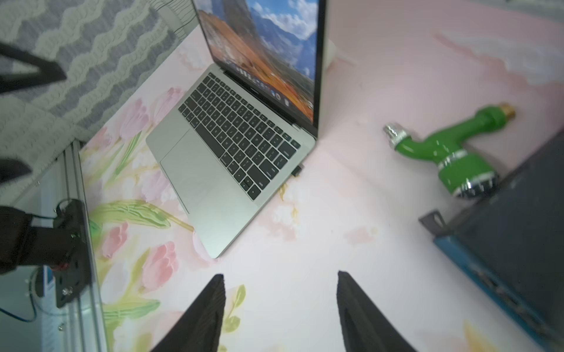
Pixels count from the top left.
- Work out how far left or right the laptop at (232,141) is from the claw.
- Close to 8.2 cm left.
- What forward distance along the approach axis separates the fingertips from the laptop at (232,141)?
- 25.7 cm forward.
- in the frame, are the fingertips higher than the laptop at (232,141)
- No.
